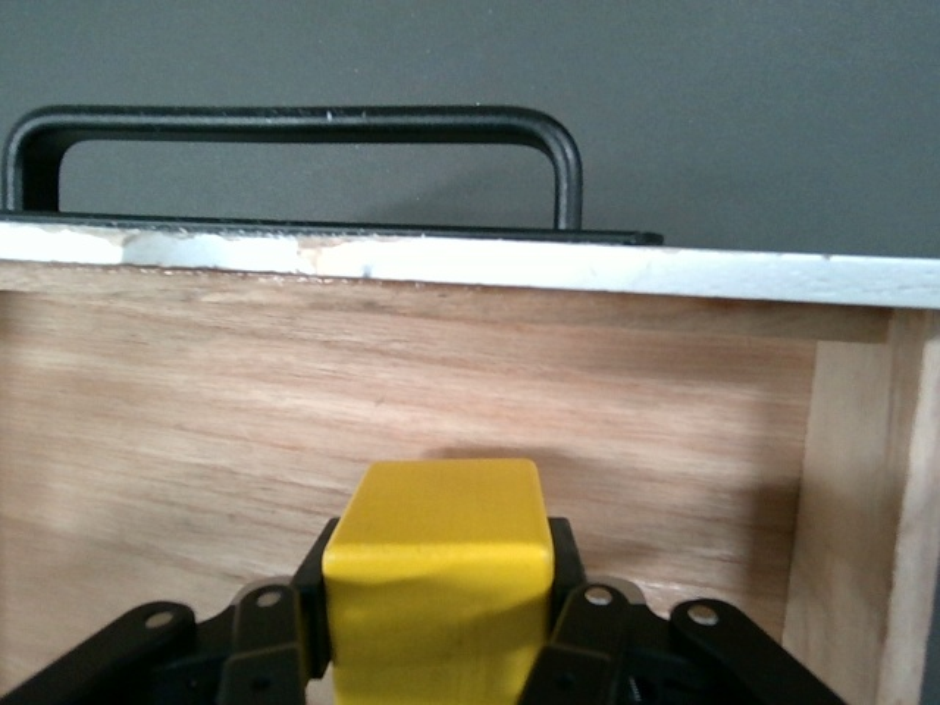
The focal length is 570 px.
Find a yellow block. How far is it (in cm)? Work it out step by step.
Pixel: (438, 558)
Edge pixels: (326, 582), (551, 582)
Apparent size = 551 - 326 = 225 px
Physical size ≈ 4.7 cm
Distance from the camera = focal length · physical size / apparent size = 570 · 4.7 / 225 = 11.9 cm
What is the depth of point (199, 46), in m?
0.289
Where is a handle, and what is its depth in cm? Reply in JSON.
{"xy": [44, 135], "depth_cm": 15.8}
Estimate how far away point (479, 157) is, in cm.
27.9
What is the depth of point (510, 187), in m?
0.280
